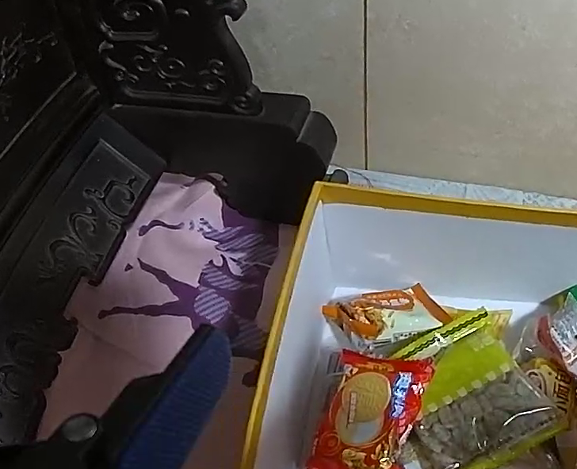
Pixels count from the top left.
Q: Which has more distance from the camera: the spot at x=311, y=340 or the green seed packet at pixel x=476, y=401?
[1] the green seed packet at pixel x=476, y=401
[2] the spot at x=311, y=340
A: [2] the spot at x=311, y=340
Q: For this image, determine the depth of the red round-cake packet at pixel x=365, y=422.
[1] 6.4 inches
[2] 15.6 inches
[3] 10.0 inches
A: [3] 10.0 inches
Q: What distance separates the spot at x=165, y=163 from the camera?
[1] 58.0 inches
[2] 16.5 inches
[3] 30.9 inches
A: [2] 16.5 inches
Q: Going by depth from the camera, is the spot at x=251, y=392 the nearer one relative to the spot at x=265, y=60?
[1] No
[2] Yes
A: [2] Yes
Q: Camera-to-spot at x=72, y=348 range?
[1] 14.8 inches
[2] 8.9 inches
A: [1] 14.8 inches
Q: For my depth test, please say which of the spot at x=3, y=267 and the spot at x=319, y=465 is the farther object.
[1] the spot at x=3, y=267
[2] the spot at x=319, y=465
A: [1] the spot at x=3, y=267
